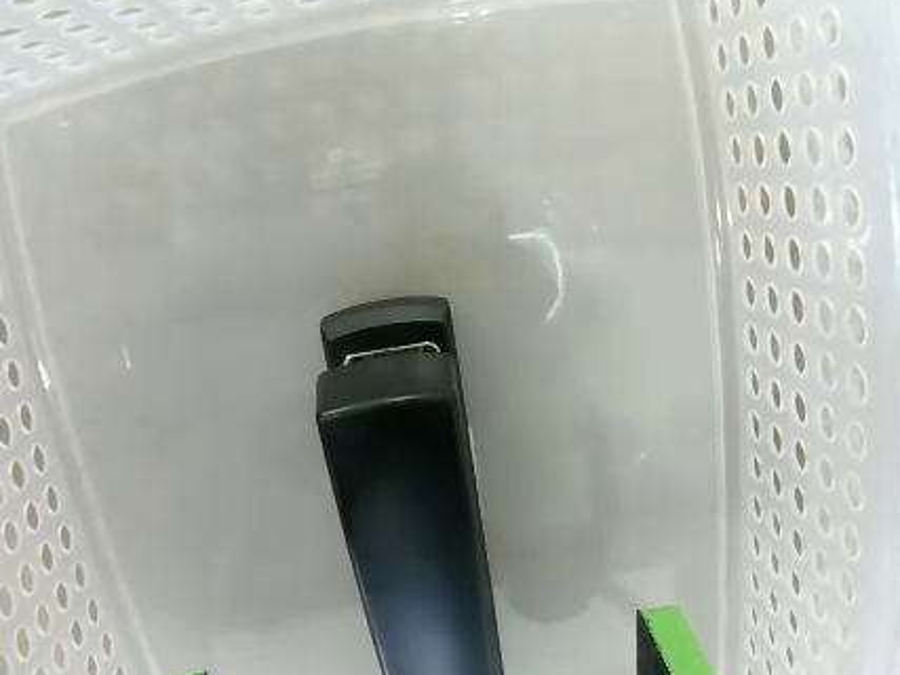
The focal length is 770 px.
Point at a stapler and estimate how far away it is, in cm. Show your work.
Pixel: (409, 551)
Endpoints: (347, 539), (478, 519)
Size in pixels = sqrt((478 - 347)^2 + (539 - 519)^2) = 133 px
Actual size ≈ 2.8 cm
Distance = focal length * actual size / size in pixels = 770 * 2.8 / 133 = 16.2 cm
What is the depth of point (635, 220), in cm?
18.2
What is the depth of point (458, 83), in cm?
17.1
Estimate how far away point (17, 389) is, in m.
0.185
